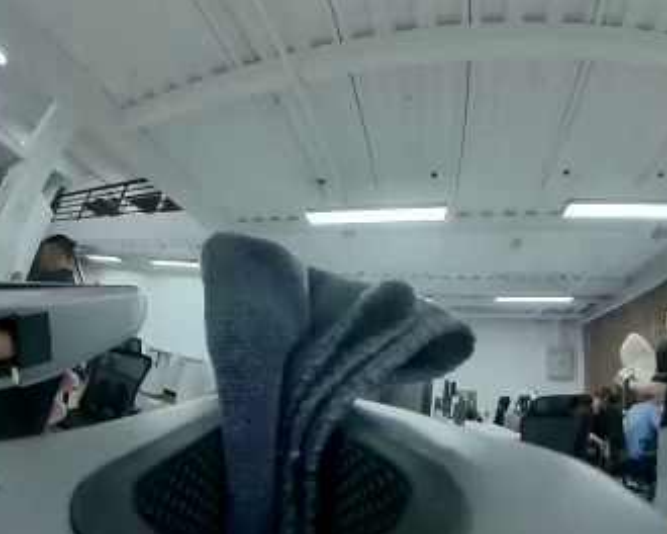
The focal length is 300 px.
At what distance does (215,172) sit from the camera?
285.4 centimetres

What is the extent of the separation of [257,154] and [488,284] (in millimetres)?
4077

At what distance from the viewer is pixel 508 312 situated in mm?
5609

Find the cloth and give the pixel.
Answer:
(298, 367)

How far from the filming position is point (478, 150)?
2.251 metres

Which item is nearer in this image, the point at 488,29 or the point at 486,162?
the point at 488,29

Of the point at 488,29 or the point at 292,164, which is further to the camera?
the point at 292,164

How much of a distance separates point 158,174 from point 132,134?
48.1 centimetres

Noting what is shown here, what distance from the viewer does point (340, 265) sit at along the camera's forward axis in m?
5.012

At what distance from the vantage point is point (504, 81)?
1645 mm

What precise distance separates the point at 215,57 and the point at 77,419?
265.5 cm

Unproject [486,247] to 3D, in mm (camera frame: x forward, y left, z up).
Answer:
(3795, -1941, 225)

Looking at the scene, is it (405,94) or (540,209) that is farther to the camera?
(540,209)

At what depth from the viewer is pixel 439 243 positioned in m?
3.862

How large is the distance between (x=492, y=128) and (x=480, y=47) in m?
0.830

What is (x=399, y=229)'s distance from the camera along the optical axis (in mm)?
3266

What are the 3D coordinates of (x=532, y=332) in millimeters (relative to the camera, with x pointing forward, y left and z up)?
(5464, -3800, -1254)

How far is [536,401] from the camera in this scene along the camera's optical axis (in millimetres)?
2363
